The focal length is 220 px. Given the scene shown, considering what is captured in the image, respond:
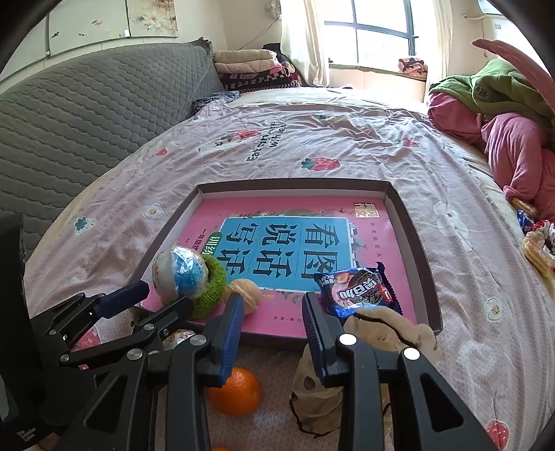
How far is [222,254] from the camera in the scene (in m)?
0.25

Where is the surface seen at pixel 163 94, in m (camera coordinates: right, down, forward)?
(-0.592, -0.711, 0.879)

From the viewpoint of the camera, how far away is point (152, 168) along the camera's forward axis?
1.580ft

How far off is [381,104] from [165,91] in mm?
1136

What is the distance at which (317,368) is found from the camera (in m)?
0.07

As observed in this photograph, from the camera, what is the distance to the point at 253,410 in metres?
0.11

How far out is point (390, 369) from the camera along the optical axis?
0.189 ft

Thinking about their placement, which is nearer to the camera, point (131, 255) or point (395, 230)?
point (395, 230)

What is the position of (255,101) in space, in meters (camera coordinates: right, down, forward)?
(-0.117, -0.696, 1.064)

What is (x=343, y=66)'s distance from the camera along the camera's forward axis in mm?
2033

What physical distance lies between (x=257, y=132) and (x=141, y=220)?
394 millimetres

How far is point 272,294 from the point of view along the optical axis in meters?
0.20

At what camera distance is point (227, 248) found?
25.9 centimetres

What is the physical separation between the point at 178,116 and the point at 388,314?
128.1 cm

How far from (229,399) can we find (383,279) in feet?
0.51

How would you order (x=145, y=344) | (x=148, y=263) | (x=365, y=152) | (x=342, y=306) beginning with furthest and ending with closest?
(x=365, y=152), (x=148, y=263), (x=342, y=306), (x=145, y=344)

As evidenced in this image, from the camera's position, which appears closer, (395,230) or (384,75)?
(395,230)
